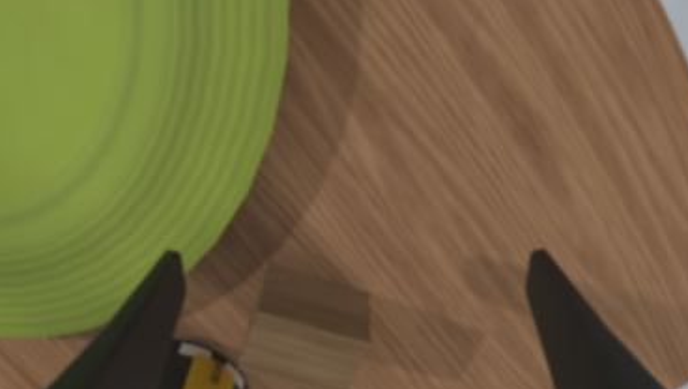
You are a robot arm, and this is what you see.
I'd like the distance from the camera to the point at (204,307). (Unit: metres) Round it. 0.24 metres
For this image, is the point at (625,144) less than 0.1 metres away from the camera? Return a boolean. false
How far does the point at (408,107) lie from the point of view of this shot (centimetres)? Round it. 21 centimetres
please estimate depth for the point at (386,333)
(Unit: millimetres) 247 millimetres
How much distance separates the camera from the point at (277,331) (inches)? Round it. 8 inches
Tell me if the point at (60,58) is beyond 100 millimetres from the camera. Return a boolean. true
